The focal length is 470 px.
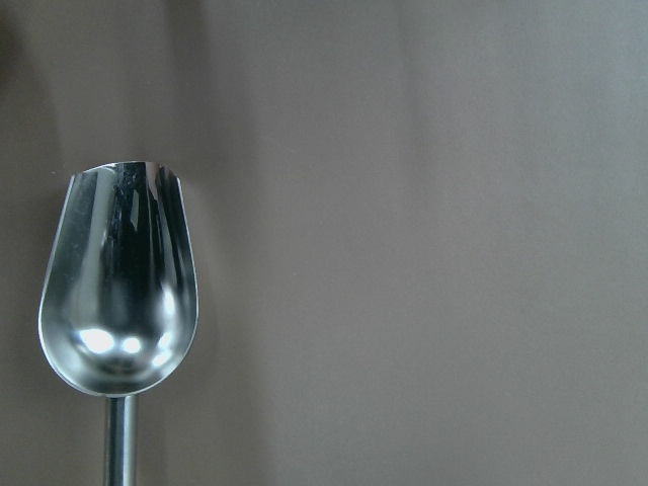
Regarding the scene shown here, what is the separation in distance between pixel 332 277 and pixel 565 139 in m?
0.193

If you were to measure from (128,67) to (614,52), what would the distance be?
340 millimetres

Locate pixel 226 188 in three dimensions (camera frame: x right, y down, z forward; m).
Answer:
(-0.069, -0.037, 0.328)

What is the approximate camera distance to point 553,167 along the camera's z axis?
0.334 m

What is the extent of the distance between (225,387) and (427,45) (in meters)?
0.282

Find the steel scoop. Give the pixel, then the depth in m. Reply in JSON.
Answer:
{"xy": [116, 294], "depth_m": 0.295}

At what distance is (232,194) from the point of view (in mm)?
329

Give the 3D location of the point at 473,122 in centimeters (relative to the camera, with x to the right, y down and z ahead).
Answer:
(10.4, -8.4, 33.0)

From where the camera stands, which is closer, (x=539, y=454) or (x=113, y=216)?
(x=113, y=216)

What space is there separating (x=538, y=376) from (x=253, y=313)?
0.214 m

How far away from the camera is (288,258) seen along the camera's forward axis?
33.3cm

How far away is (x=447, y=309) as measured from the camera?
0.339 m

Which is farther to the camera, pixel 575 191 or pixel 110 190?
pixel 575 191

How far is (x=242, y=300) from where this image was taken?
1.097 ft

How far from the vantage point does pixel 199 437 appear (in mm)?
341

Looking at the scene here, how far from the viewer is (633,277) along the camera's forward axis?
342 millimetres

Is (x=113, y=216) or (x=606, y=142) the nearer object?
(x=113, y=216)

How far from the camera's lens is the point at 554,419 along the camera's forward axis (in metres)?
0.348
